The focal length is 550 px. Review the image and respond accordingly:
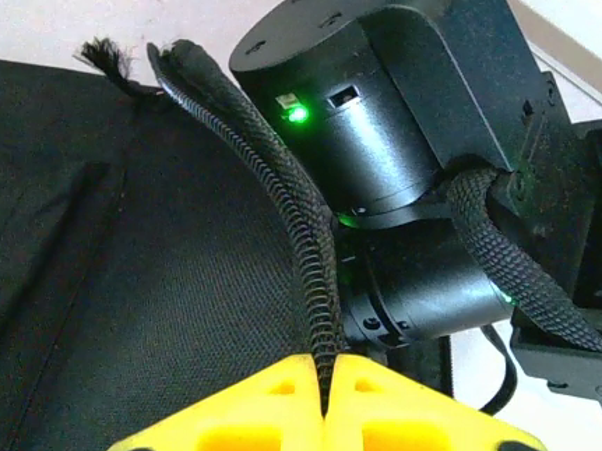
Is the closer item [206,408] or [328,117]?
[206,408]

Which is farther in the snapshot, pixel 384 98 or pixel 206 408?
pixel 384 98

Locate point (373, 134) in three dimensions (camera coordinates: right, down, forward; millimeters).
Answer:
(18, -22, 133)

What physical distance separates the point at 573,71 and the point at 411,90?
0.488m

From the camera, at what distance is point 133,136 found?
1.043ft

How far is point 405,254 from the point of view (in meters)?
0.162

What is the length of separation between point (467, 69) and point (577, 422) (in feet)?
0.993

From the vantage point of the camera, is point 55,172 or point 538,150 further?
point 55,172

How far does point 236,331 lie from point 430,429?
0.143 meters

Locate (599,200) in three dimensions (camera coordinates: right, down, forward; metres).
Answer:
(0.084, -0.007, 0.151)

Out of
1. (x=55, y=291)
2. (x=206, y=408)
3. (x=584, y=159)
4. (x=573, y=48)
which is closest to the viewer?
(x=206, y=408)

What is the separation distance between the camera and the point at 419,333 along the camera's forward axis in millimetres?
173

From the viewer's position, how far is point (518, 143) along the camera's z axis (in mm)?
129

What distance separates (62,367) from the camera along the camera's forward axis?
9.85 inches

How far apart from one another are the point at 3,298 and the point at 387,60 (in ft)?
0.726

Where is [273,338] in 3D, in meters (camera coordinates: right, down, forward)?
(-0.010, 0.040, 0.201)

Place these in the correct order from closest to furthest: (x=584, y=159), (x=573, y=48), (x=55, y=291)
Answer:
(x=584, y=159) < (x=55, y=291) < (x=573, y=48)

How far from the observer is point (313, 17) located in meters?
0.133

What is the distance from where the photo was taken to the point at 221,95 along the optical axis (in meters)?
0.140

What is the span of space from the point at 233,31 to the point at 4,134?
223 mm

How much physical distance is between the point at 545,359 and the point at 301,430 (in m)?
0.087

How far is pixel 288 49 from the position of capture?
0.419 ft

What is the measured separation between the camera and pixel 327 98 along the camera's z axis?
128mm
